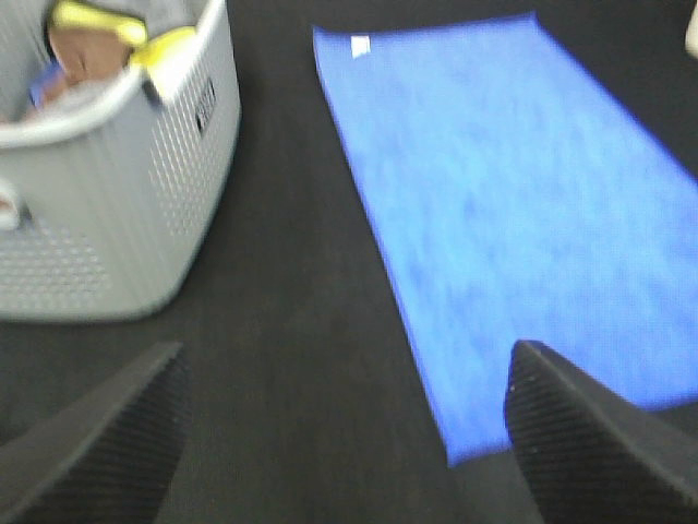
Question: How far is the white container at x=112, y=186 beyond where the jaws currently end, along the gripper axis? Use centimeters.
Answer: It's 24.0 cm.

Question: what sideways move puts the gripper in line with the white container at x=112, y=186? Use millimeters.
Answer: 148 mm left or so.

